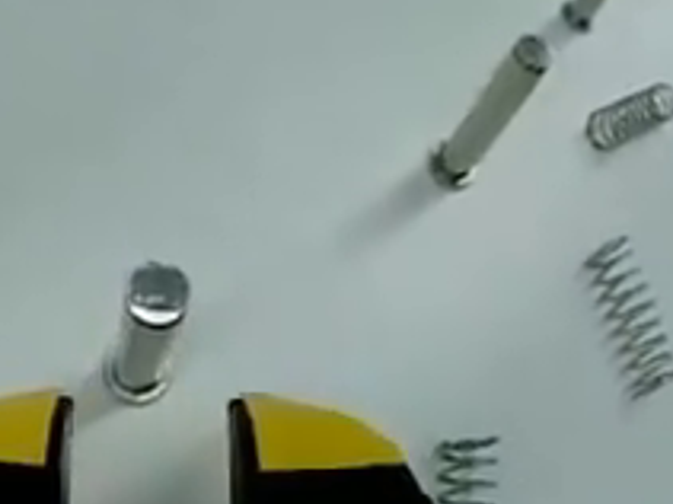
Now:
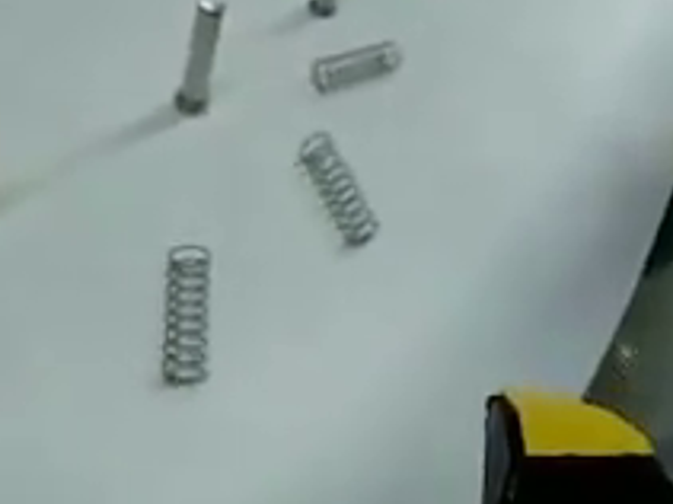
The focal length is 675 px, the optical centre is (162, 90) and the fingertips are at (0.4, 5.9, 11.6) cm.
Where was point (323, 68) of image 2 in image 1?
[600, 120]
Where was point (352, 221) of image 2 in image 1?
[647, 356]
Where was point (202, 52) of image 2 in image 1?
[499, 116]
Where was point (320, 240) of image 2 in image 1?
[611, 383]
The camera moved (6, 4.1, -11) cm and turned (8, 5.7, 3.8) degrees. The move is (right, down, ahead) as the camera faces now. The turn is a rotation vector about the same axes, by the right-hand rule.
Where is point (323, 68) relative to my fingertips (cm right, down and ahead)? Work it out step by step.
Same point in image 1: (600, 120)
Lens distortion: too large to triangulate
Depth ≈ 33.1 cm
Right of the camera = (x − centre x) × depth ÷ focal length = (323 − 162) × 33.1 ÷ 675 = 7.9 cm
Down from the camera = (y − centre y) × depth ÷ focal length = (68 − 90) × 33.1 ÷ 675 = -1.1 cm
Offset = (right, down, depth) − fingertips = (7.9, -1.1, 33.1) − (0.4, 5.9, 11.6) = (7.5, -7.0, 21.5) cm
Is that point where the fingertips would close? no
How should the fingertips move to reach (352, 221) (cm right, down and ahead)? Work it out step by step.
Same point in image 1: (647, 356)
Lens distortion: too large to triangulate
Depth ≈ 27.1 cm
Right of the camera ≈ 7.9 cm
Down from the camera ≈ 5.5 cm
Offset = (right, down, depth) − fingertips = (7.9, 5.5, 27.1) − (0.4, 5.9, 11.6) = (7.5, -0.4, 15.5) cm
Is that point where the fingertips would close? no
